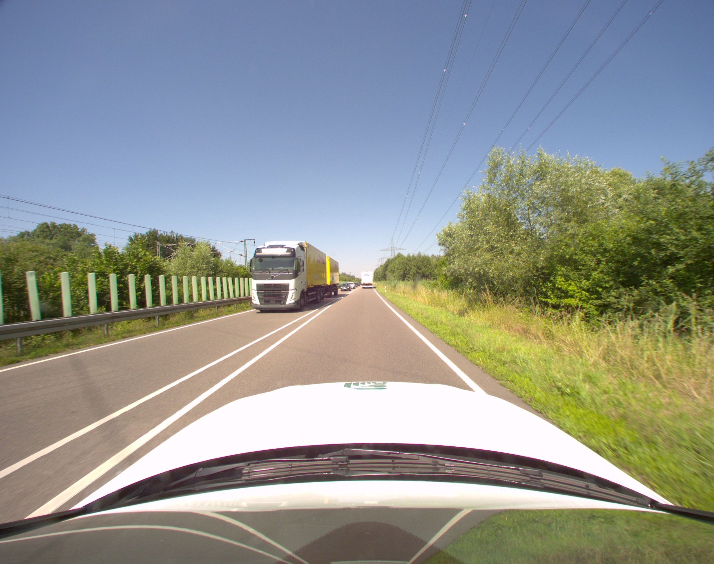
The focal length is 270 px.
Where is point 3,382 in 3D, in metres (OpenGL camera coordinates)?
(-5.79, -1.64, -4.31)

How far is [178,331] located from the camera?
8.90 meters

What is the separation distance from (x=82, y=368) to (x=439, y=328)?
8249mm

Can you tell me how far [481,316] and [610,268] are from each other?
11.7 feet

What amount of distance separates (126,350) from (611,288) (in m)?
12.2

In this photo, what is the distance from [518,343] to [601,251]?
13.9 feet

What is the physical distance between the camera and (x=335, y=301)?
69.9 ft

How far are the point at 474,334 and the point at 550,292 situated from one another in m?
3.76

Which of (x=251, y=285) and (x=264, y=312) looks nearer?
(x=264, y=312)

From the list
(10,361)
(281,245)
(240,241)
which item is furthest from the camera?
(240,241)

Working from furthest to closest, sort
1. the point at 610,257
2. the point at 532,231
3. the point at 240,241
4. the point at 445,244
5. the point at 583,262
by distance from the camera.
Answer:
the point at 240,241 > the point at 445,244 > the point at 532,231 > the point at 583,262 > the point at 610,257

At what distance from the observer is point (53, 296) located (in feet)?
29.8

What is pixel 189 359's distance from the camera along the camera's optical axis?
5.45 meters

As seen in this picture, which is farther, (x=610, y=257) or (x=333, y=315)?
(x=333, y=315)

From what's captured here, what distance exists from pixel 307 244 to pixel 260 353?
38.5 ft

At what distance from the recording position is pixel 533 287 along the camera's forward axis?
970 cm

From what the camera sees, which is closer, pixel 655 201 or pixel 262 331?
pixel 655 201

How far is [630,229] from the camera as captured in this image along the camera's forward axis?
7410 millimetres

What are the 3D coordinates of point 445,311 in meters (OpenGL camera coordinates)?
(3.98, -1.43, -12.68)

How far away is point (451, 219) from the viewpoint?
58.7ft

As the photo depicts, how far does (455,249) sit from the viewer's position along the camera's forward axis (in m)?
17.1

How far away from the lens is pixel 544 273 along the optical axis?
33.1ft

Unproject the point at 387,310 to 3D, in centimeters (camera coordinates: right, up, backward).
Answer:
(139, -158, -1440)
